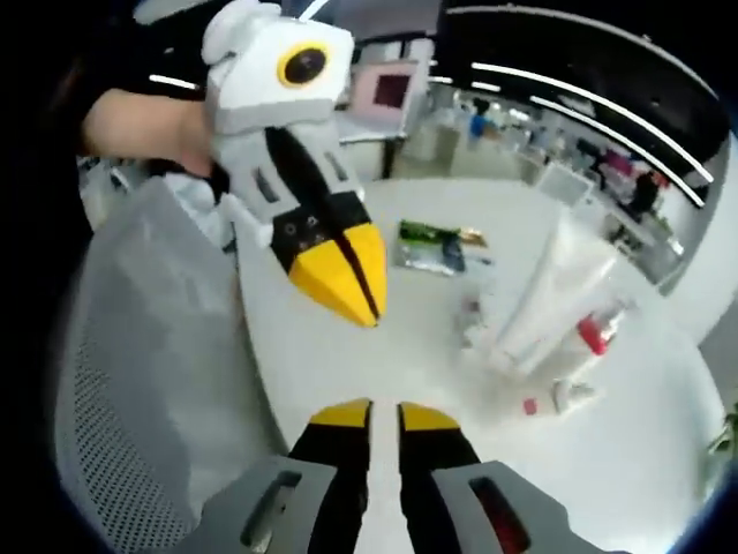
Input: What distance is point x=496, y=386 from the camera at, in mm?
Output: 240 millimetres
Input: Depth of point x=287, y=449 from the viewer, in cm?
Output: 17.5 centimetres
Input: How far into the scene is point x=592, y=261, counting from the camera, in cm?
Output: 13.9 centimetres
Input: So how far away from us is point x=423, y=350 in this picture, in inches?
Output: 10.6 inches
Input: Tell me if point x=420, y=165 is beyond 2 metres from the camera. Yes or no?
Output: yes
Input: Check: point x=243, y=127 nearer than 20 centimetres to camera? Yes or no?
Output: yes
